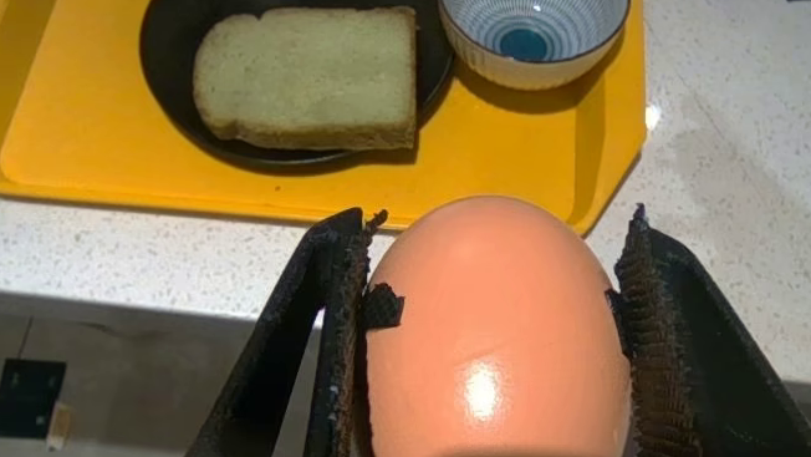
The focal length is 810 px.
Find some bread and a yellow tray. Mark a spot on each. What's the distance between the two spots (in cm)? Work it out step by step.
Bread: pixel (300, 69), depth ≈ 49.2 cm
Yellow tray: pixel (69, 137), depth ≈ 50.3 cm
Difference across the image ≈ 15.2 cm
Depth difference = 50.3 - 49.2 = 1.1 cm
Distance = sqrt(difference across the image^2 + depth difference^2) = sqrt(15.2^2 + 1.1^2) = 15.2 cm
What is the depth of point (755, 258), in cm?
48.2
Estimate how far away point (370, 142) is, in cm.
47.4
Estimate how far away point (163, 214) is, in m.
0.485
